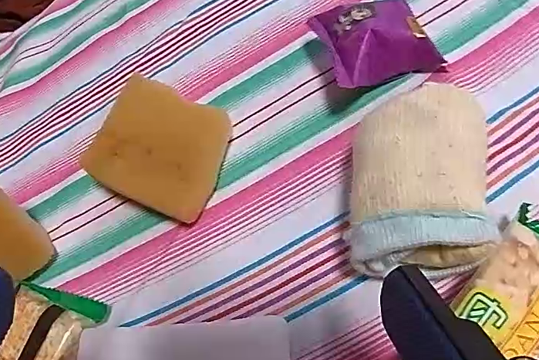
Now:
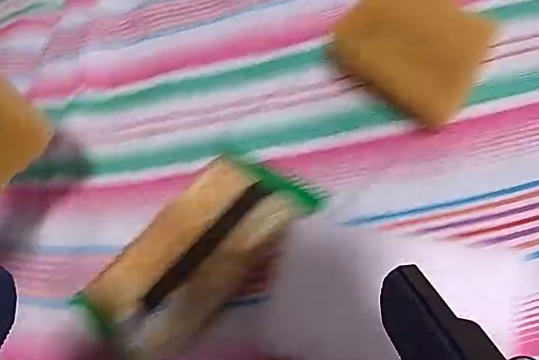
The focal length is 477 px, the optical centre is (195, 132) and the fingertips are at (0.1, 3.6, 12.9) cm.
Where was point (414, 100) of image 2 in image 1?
[164, 203]
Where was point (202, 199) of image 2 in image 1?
[13, 331]
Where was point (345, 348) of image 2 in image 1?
out of view
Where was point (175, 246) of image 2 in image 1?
out of view
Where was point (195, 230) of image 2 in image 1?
[12, 358]
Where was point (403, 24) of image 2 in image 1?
[137, 138]
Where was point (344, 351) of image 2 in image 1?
out of view
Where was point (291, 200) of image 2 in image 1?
[81, 314]
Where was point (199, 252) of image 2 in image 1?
out of view
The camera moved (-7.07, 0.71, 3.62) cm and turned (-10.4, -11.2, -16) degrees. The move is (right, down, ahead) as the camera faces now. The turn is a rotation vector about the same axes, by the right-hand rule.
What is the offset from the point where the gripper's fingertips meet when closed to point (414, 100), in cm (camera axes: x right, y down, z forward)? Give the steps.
Match in image 1: (164, 203)
Lens distortion: too large to triangulate
Depth by eye ≈ 19.1 cm
Right of the camera ≈ 9.5 cm
Down from the camera ≈ -1.4 cm
From the fingertips = (right, down, depth) − fingertips = (9.5, -1.4, 19.1) − (0.1, 3.6, 12.9) = (9.4, -5.0, 6.2) cm
Is that point where the fingertips would close? no
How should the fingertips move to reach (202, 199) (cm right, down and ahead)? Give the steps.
Match in image 1: (13, 331)
Lens distortion: too large to triangulate
Depth by eye ≈ 21.0 cm
Right of the camera = (x − centre x) × depth ÷ focal length = (202 − 195) × 21.0 ÷ 477 = 0.3 cm
Down from the camera = (y − centre y) × depth ÷ focal length = (199 − 132) × 21.0 ÷ 477 = 2.9 cm
From the fingertips = (right, down, depth) − fingertips = (0.3, 2.9, 21.0) − (0.1, 3.6, 12.9) = (0.2, -0.7, 8.1) cm
Is that point where the fingertips would close? no
